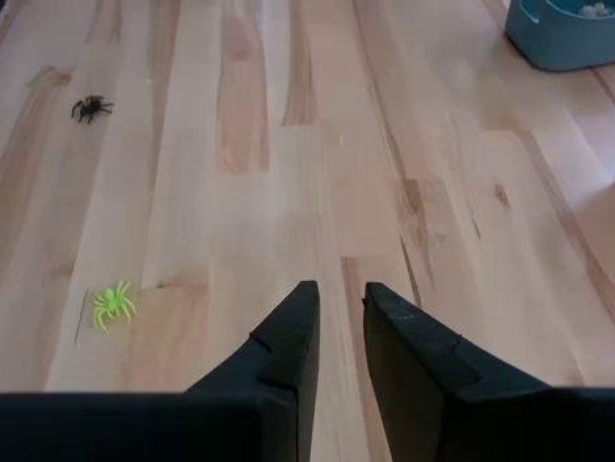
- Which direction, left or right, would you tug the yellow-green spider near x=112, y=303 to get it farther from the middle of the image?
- Left.
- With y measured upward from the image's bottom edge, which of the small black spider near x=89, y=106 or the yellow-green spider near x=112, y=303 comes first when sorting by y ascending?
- The yellow-green spider.
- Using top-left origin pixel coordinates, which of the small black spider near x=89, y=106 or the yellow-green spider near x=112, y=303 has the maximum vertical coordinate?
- The yellow-green spider.
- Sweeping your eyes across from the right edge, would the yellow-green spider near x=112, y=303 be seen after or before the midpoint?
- After.
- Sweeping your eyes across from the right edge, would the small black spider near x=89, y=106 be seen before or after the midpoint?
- After.
